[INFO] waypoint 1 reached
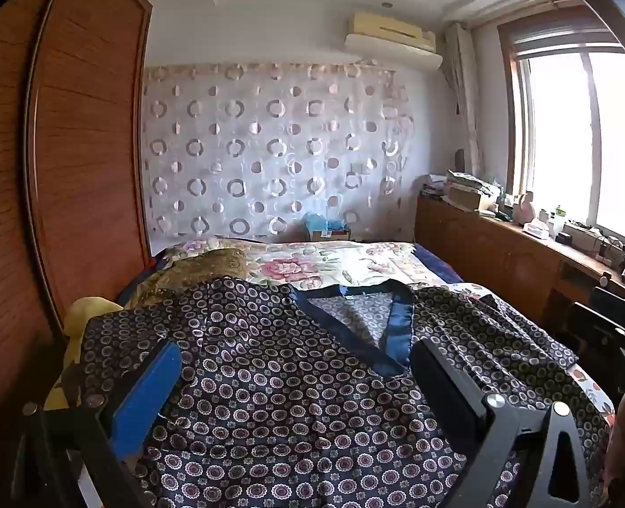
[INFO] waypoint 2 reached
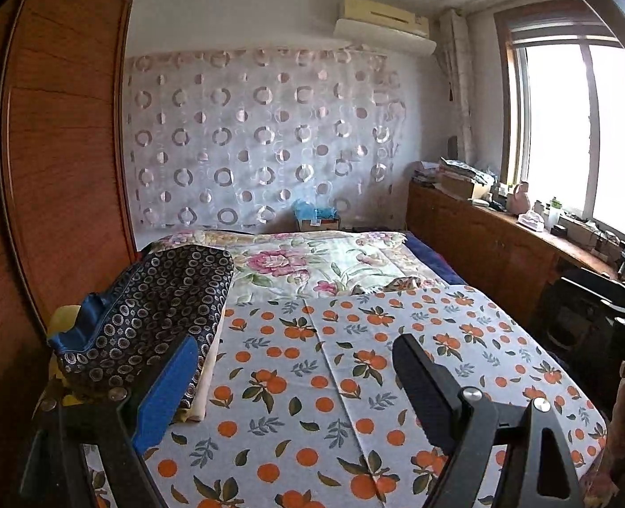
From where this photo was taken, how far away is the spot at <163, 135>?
165 cm.
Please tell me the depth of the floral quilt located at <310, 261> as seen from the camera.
114 cm.
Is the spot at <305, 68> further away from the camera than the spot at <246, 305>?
Yes.
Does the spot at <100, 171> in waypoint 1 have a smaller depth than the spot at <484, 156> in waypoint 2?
Yes.
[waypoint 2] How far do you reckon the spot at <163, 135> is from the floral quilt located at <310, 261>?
149 cm.
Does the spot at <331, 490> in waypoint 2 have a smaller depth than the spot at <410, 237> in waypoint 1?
Yes.
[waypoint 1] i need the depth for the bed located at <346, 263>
124 cm.
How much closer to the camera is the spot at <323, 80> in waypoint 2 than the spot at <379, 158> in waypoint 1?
34 cm.
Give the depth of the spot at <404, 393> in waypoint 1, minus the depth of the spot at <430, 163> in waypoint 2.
-181 cm.
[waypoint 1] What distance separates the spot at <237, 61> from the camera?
165 cm.
